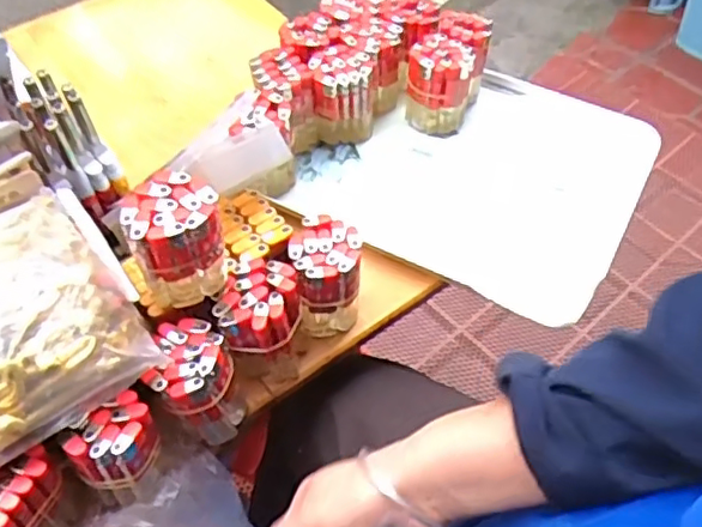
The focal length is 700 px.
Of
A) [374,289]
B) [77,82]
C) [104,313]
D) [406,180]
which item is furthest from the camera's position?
[77,82]

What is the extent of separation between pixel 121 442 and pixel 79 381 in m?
0.048

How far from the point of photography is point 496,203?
640 mm

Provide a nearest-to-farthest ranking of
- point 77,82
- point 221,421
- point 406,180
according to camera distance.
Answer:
point 221,421, point 406,180, point 77,82

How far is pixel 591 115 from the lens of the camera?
0.677m

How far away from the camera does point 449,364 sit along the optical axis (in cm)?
114.6

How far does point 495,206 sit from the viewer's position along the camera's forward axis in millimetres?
636

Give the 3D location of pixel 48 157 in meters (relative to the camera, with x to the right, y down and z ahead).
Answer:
(-0.235, -0.082, 0.544)

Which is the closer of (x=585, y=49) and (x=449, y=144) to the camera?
(x=449, y=144)

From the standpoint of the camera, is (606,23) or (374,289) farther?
(606,23)

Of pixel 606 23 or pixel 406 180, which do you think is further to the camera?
pixel 606 23

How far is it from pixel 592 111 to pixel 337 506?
472 millimetres

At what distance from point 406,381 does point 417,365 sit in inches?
21.59

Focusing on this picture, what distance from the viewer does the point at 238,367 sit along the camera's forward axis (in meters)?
0.537

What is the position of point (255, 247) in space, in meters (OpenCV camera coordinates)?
(-0.070, -0.012, 0.518)

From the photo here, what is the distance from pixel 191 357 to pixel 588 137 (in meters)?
0.428

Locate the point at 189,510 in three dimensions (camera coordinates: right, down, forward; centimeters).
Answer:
(-11.7, 17.9, 50.8)

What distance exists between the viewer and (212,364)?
45.9cm

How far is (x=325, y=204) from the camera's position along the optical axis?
637 millimetres

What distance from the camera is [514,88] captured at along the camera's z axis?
715 mm

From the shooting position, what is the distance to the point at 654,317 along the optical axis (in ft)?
1.166

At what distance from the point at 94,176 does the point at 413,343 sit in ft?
2.331

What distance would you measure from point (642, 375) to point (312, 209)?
0.355 m
